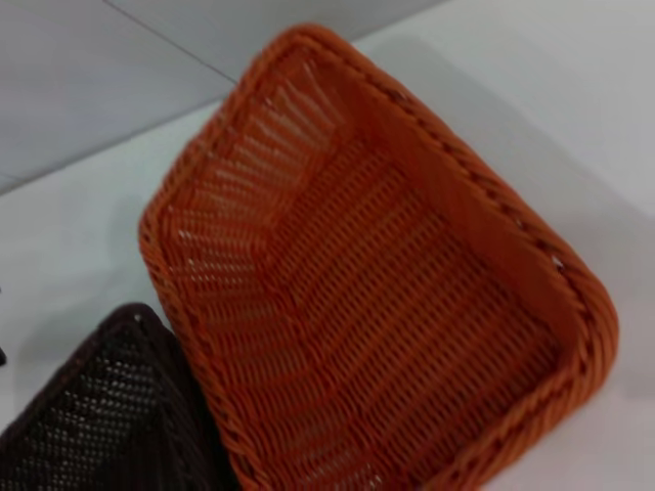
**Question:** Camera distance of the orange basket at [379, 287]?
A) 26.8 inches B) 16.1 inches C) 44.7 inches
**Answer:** B

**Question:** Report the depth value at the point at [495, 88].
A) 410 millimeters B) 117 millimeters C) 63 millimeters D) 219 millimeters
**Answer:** A

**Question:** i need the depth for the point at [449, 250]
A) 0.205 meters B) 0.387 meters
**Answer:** B

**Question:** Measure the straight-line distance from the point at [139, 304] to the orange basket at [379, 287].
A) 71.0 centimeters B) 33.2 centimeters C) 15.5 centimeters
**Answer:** C

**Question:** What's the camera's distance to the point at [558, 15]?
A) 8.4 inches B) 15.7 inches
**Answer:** B

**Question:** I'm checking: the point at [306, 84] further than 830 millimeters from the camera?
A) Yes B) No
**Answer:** B

